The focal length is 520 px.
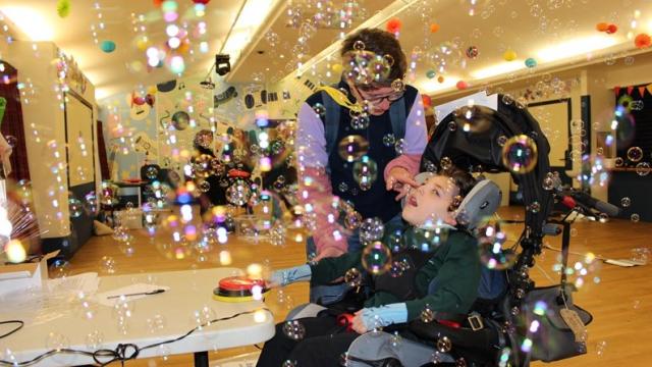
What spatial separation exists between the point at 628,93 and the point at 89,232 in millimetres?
8422

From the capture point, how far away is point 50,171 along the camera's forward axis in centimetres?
540

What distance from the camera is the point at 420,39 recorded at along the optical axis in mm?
7699

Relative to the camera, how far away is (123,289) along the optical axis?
1467 millimetres

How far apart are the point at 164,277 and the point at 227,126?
34.0 feet

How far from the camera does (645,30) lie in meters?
6.76

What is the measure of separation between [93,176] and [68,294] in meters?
7.14

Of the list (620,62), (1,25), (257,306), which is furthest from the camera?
(620,62)

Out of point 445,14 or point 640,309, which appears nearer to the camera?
point 640,309

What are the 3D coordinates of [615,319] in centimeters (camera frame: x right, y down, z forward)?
(174, 82, 314)

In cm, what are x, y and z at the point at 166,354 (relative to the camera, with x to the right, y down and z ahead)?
(-32, 34, 105)

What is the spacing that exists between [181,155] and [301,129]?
34.9ft

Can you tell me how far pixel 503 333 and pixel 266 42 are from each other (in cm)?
720

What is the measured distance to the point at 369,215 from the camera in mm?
1936

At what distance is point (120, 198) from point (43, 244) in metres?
6.17

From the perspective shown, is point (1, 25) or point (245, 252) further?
point (245, 252)

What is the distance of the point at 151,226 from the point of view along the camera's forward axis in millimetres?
7770

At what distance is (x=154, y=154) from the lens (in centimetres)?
1216

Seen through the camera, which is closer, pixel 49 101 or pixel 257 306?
pixel 257 306

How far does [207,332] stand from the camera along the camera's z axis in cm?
108

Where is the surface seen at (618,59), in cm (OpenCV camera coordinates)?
(434, -183, 774)

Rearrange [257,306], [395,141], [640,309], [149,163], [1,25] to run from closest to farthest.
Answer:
[257,306], [395,141], [640,309], [1,25], [149,163]

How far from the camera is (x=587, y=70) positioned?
8.50 metres
